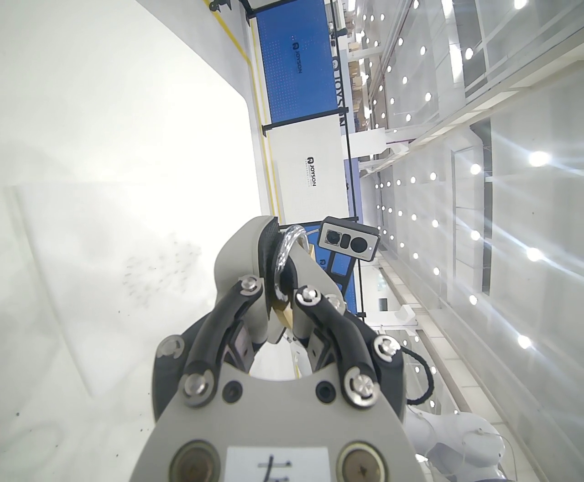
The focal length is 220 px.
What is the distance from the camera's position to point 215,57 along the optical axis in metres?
1.816

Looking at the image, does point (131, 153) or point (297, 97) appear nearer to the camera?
point (131, 153)

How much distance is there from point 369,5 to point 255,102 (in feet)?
22.837

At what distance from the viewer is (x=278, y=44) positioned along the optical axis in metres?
2.695

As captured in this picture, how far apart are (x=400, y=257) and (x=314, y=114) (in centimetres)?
674.7

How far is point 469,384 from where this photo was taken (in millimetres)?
5085

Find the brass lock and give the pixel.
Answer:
[292, 234]

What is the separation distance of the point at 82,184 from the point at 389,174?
28.921 feet

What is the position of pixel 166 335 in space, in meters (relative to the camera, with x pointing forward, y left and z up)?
(0.286, 0.157, -0.127)

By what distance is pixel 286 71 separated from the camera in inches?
108.76

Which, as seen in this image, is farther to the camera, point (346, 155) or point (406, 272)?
point (406, 272)

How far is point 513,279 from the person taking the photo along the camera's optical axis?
4151 millimetres

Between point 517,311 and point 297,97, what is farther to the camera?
point 517,311

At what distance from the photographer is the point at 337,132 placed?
2.829 meters

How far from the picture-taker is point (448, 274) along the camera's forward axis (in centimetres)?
596.3

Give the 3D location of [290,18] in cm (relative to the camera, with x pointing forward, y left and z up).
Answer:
(259.4, -8.4, 280.6)

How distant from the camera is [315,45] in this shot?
2.622 m

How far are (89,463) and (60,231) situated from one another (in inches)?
8.54
